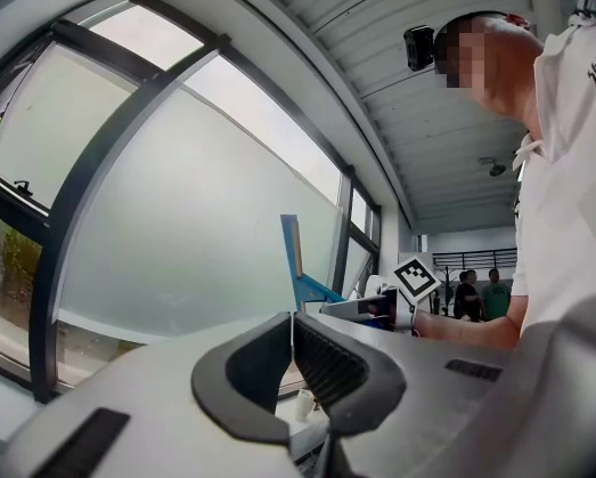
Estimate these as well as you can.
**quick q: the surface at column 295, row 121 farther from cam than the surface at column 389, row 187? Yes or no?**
No

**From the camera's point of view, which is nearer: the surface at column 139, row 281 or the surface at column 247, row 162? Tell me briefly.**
The surface at column 139, row 281, it seems.

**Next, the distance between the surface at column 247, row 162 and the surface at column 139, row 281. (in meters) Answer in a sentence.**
It comes to 0.848 meters.

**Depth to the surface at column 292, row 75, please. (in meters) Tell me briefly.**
Approximately 0.995 meters.

